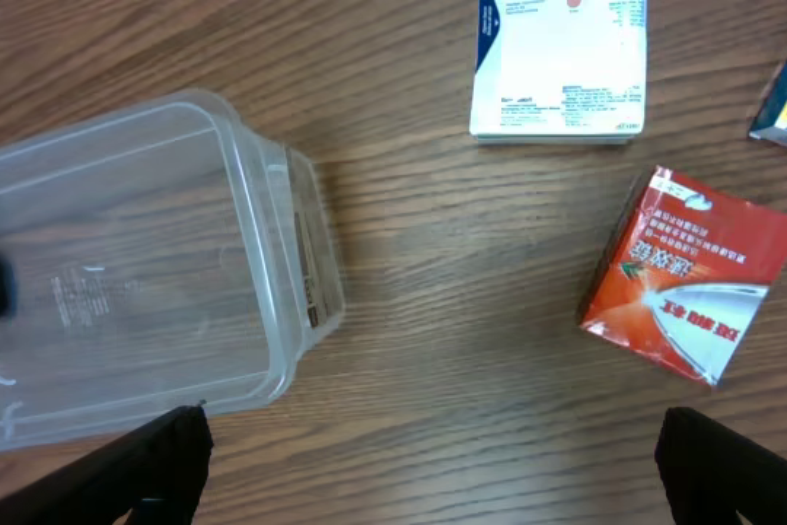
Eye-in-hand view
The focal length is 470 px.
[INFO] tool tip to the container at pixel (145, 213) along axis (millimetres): 224
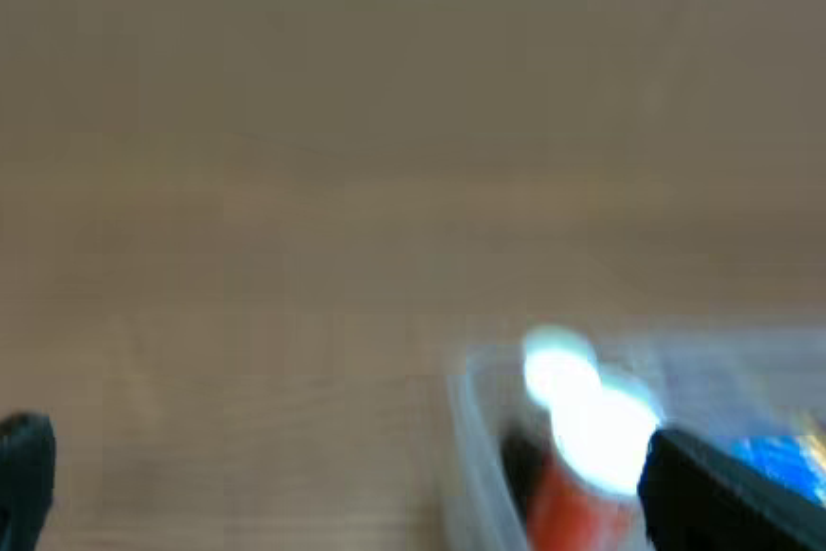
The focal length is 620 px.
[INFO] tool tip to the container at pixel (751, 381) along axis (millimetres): 174
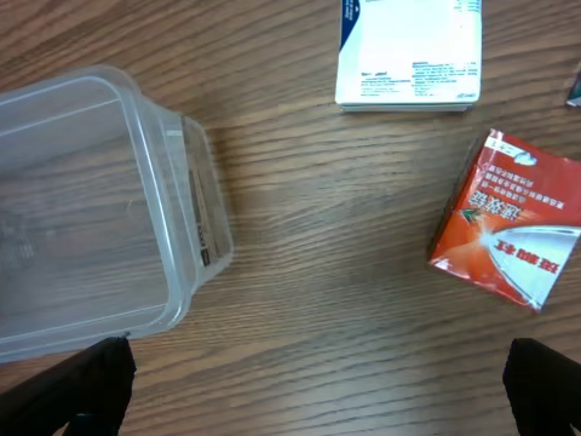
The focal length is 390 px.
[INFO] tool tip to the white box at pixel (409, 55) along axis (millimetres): 163
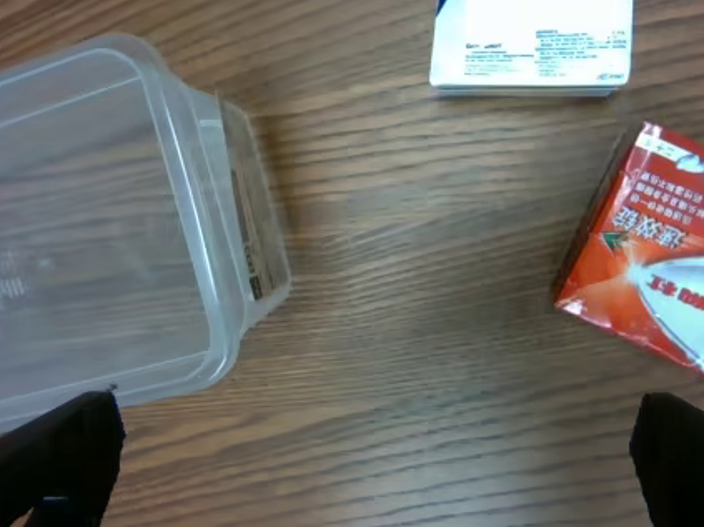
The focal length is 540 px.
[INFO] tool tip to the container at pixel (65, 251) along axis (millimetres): 210
